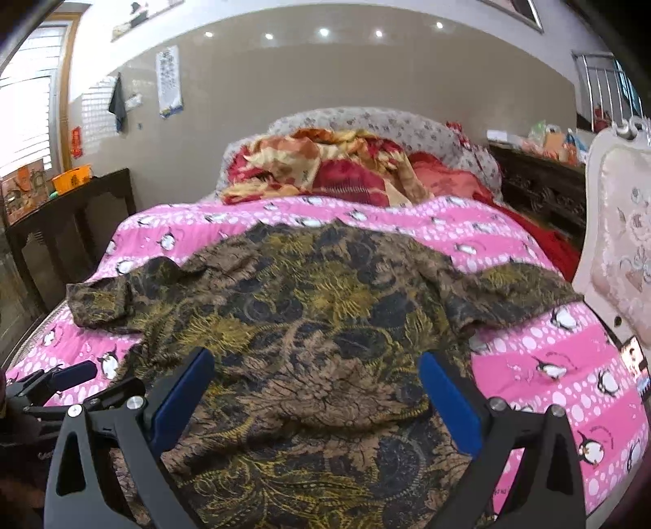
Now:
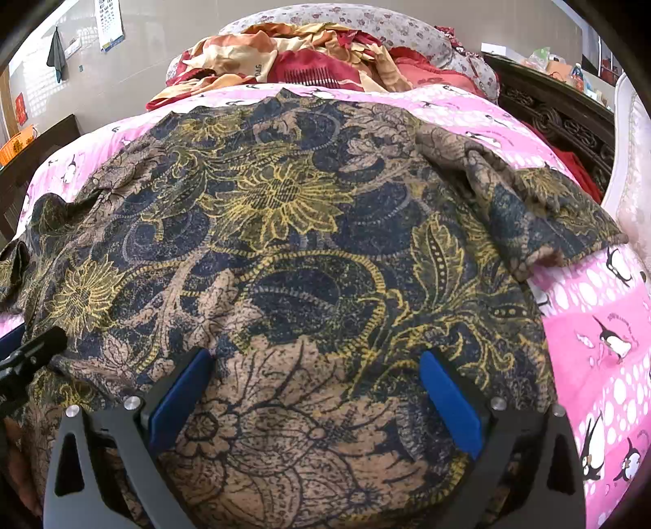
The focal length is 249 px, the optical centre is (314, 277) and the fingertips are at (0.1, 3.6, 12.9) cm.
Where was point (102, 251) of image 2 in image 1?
[225, 311]
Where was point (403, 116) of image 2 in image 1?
[410, 242]
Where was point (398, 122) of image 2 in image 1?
[406, 248]
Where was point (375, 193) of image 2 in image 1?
[389, 297]
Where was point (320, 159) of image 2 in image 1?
[361, 276]
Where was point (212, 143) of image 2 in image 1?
[296, 256]
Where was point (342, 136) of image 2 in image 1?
[373, 260]
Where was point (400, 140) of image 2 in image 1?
[406, 262]
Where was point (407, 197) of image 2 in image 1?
[406, 299]
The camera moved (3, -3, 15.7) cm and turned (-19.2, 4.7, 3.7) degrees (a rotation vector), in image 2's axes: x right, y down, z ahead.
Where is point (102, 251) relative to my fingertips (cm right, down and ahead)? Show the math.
In image 1: (225, 311)
Lens distortion: too large to triangulate
Estimated depth ≈ 14.8 cm
Right of the camera ≈ -17.5 cm
Down from the camera ≈ -2.1 cm
Offset = (right, down, depth) - fingertips = (-17.5, -2.1, 14.8) - (0.1, 3.6, 12.9) = (-17.6, -5.7, 1.9) cm
Between the fingers? no
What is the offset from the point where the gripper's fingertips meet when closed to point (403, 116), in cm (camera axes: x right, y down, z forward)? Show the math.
In image 1: (410, 242)
Lens distortion: too large to triangulate
Estimated depth ≈ 20.0 cm
Right of the camera ≈ 8.9 cm
Down from the camera ≈ -16.2 cm
Offset = (right, down, depth) - fingertips = (8.9, -16.2, 20.0) - (0.1, 3.6, 12.9) = (8.8, -19.8, 7.1) cm
Between the fingers? no
